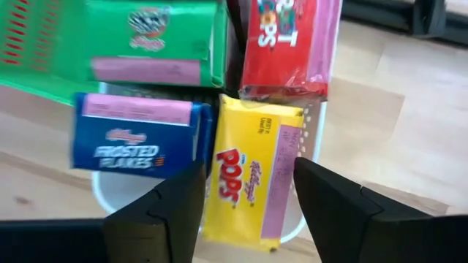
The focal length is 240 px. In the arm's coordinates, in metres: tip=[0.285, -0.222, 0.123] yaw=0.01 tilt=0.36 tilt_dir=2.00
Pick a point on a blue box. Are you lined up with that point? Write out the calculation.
Blue box: at (135, 135)
Where the gripper would land: (255, 171)
Gap right in the picture ≈ -0.057 m
Gap up in the picture ≈ 0.017 m
Picture right, in the arm's axes = (cos(yaw), sin(yaw)) = (cos(0.01), sin(0.01)) = (1.000, 0.010)
Picture up, in the arm's axes = (-sin(yaw), cos(yaw)) = (-0.010, 1.000)
Move = gap right × picture right + gap up × picture up = -0.057 × (1.000, 0.010) + 0.017 × (-0.010, 1.000) = (-0.057, 0.016) m
Goal = tip + move = (0.285, -0.222) + (-0.057, 0.016) = (0.228, -0.206) m
Distance to move = √((-0.057)² + 0.016²) = 0.059 m
Lined up (within 0.02 m)? 0.059 ≥ 0.02, so no
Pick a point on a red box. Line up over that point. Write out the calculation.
Red box: at (281, 44)
Where the gripper would land: (255, 171)
Gap right in the picture ≈ 0.012 m
Gap up in the picture ≈ 0.059 m
Picture right, in the arm's axes = (cos(yaw), sin(yaw)) = (cos(0.01), sin(0.01)) = (1.000, 0.010)
Picture up, in the arm's axes = (-sin(yaw), cos(yaw)) = (-0.010, 1.000)
Move = gap right × picture right + gap up × picture up = 0.012 × (1.000, 0.010) + 0.059 × (-0.010, 1.000) = (0.011, 0.059) m
Goal = tip + move = (0.285, -0.222) + (0.011, 0.059) = (0.296, -0.163) m
Distance to move = √(0.011² + 0.059²) = 0.060 m
Lined up already (within 0.02 m)? 0.060 ≥ 0.02, so no
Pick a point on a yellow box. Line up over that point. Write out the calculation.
Yellow box: at (247, 168)
Where the gripper would land: (255, 171)
Gap right in the picture ≈ -0.003 m
Gap up in the picture ≈ 0.002 m
Picture right, in the arm's axes = (cos(yaw), sin(yaw)) = (cos(0.01), sin(0.01)) = (1.000, 0.010)
Picture up, in the arm's axes = (-sin(yaw), cos(yaw)) = (-0.010, 1.000)
Move = gap right × picture right + gap up × picture up = -0.003 × (1.000, 0.010) + 0.002 × (-0.010, 1.000) = (-0.003, 0.002) m
Goal = tip + move = (0.285, -0.222) + (-0.003, 0.002) = (0.282, -0.220) m
Distance to move = √((-0.003)² + 0.002²) = 0.004 m
Lined up already (within 0.02 m)? 0.004 < 0.02, so yes
